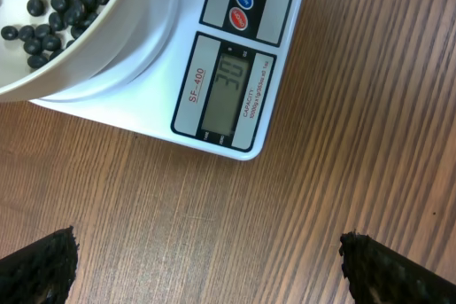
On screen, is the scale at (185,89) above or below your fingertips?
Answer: above
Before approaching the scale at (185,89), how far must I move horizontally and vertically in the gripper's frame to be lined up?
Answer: left by 2.0 cm / up by 2.2 cm
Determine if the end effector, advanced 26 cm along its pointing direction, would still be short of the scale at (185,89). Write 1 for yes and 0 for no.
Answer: 0
